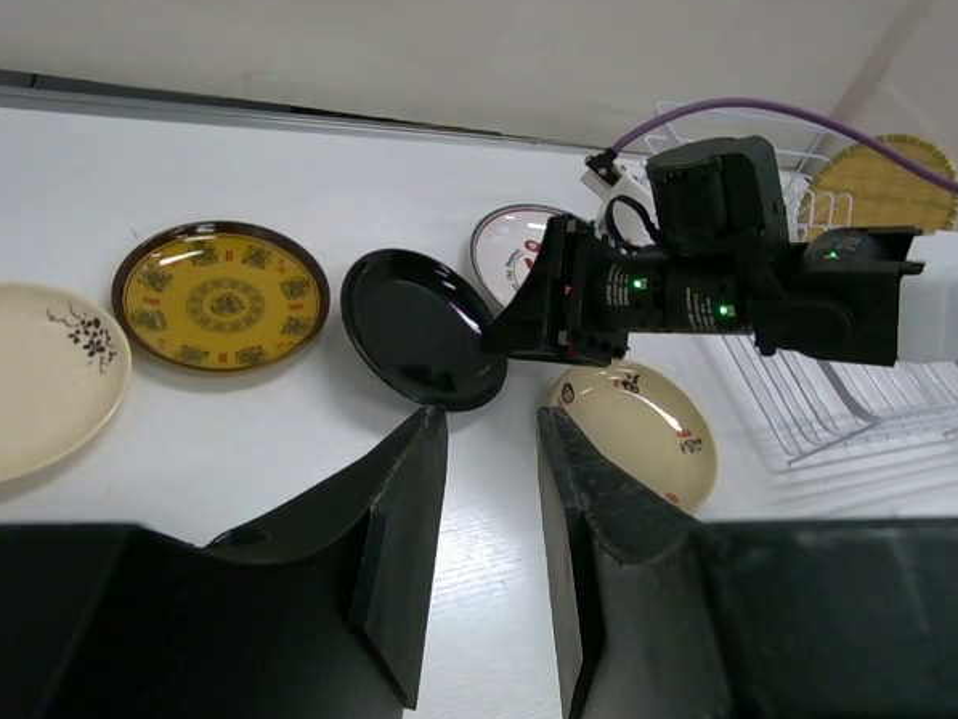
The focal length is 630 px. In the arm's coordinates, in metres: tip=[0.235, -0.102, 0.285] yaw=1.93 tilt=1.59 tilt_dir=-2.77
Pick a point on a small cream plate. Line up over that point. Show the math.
Small cream plate: at (61, 347)
Where the gripper would land: (357, 682)
Error right in the picture ≈ -0.224 m
Error up in the picture ≈ 0.181 m
Picture right, in the arm's axes = (cos(yaw), sin(yaw)) = (cos(1.93), sin(1.93)) = (-0.352, 0.936)
Picture up, in the arm's axes = (-sin(yaw), cos(yaw)) = (-0.936, -0.352)
Move = error right × picture right + error up × picture up = -0.224 × (-0.352, 0.936) + 0.181 × (-0.936, -0.352) = (-0.091, -0.273) m
New position = tip + move = (0.235, -0.102) + (-0.091, -0.273) = (0.144, -0.375) m
Distance to move = √((-0.091)² + (-0.273)²) = 0.288 m
Lined up to begin with (within 0.02 m)? 0.288 ≥ 0.02, so no
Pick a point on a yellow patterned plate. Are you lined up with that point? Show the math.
Yellow patterned plate: at (222, 297)
Where the gripper would land: (357, 682)
Error right in the picture ≈ -0.143 m
Error up in the picture ≈ 0.253 m
Picture right, in the arm's axes = (cos(yaw), sin(yaw)) = (cos(1.93), sin(1.93)) = (-0.352, 0.936)
Picture up, in the arm's axes = (-sin(yaw), cos(yaw)) = (-0.936, -0.352)
Move = error right × picture right + error up × picture up = -0.143 × (-0.352, 0.936) + 0.253 × (-0.936, -0.352) = (-0.186, -0.223) m
New position = tip + move = (0.235, -0.102) + (-0.186, -0.223) = (0.049, -0.325) m
Distance to move = √((-0.186)² + (-0.223)²) = 0.290 m
Lined up (within 0.02 m)? 0.290 ≥ 0.02, so no
